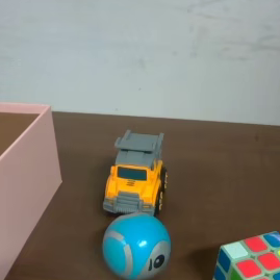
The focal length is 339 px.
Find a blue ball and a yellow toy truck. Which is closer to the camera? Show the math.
Blue ball: at (135, 247), depth ≈ 27.4 cm
Yellow toy truck: at (135, 181), depth ≈ 36.2 cm
Depths: 27.4 < 36.2
Closer: blue ball
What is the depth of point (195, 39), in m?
0.538
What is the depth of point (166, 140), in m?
0.546
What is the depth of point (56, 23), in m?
0.543
